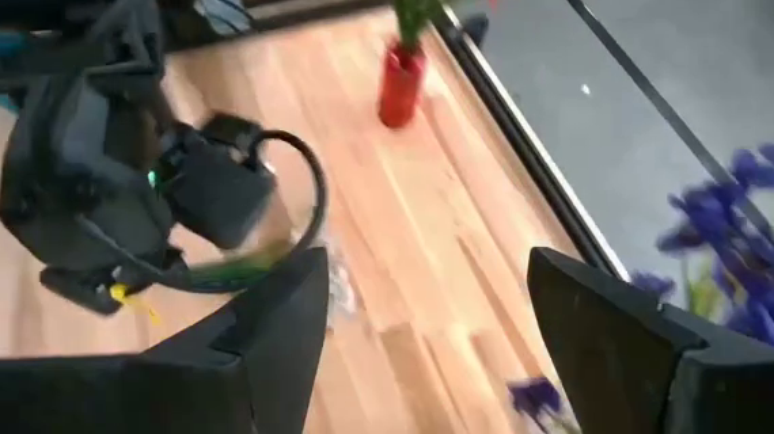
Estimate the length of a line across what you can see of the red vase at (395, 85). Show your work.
Real span ≈ 4.8 cm
Opposite edges: (382, 83), (420, 89)
Span in the image = √((420 - 382)² + (89 - 83)²) = 38 px
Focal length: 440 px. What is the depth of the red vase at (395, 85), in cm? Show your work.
Distance from the camera = focal length × real span / span in the image = 440 × 4.8 / 38 = 55.6 cm
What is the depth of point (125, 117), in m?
0.214
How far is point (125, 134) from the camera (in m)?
0.210
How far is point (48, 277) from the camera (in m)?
0.267
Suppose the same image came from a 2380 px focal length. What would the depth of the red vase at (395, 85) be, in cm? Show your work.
Distance from the camera = focal length × real span / span in the image = 2380 × 4.8 / 38 = 300.6 cm
